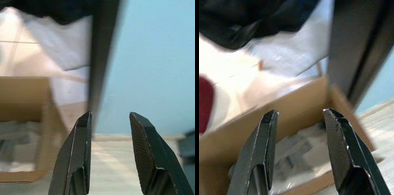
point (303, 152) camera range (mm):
590
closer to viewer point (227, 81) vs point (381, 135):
point (381, 135)
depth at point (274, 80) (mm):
945
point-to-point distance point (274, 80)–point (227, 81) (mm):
279
